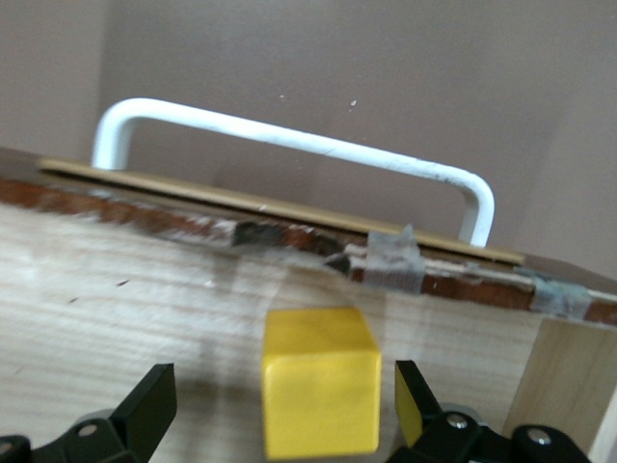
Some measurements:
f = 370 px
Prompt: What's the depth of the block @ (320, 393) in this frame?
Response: 14.5 centimetres

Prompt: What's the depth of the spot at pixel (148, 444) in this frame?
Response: 12.3 centimetres

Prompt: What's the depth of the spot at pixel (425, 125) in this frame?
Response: 29.2 centimetres

